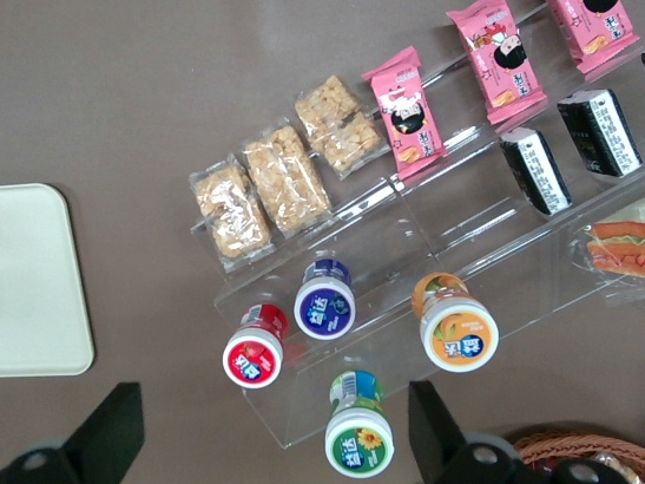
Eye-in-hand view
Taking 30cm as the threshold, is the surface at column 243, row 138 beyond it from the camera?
Yes.

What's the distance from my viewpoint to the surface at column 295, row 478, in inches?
Roughly 25.7in.

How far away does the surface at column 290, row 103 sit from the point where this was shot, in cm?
The depth is 52.8cm.

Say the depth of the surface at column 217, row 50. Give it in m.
The camera is 0.518m from the surface at column 217, row 50.

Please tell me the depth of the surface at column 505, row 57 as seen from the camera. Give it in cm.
Somewhere near 44.4cm.

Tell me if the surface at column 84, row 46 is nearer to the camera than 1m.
Yes.

